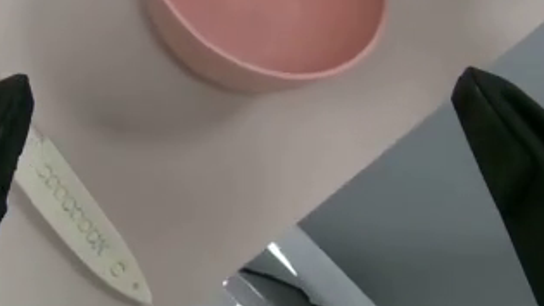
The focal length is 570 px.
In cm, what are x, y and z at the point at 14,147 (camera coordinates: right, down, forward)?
(-5.4, -0.1, 11.2)

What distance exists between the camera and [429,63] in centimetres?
43.1

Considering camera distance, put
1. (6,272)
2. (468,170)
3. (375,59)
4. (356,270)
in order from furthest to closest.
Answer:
(356,270)
(468,170)
(375,59)
(6,272)

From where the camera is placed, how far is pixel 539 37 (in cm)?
57.9

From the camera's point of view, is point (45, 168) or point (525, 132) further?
point (45, 168)

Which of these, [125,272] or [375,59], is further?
[375,59]

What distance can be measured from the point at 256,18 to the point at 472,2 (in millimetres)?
208

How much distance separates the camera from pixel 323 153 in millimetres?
367

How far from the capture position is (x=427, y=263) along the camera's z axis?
1007mm

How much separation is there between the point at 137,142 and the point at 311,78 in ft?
0.339

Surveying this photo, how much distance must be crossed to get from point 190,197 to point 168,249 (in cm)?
3.2

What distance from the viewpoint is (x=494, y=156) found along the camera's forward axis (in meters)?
0.117

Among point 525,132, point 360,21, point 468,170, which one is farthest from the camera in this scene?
point 468,170

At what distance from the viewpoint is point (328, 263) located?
1.182 metres

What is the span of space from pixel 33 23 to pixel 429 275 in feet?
2.915

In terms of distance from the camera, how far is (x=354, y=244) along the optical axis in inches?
42.79

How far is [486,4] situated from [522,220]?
41.3 cm

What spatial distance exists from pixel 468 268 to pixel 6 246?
0.834m

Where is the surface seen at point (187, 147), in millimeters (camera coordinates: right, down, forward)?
(-50, -3, 325)

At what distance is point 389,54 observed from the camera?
41.7 cm

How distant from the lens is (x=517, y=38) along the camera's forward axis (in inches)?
18.97

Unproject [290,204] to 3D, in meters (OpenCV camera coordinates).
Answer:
(0.010, 0.031, 0.346)

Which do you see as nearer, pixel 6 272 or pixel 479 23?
pixel 6 272
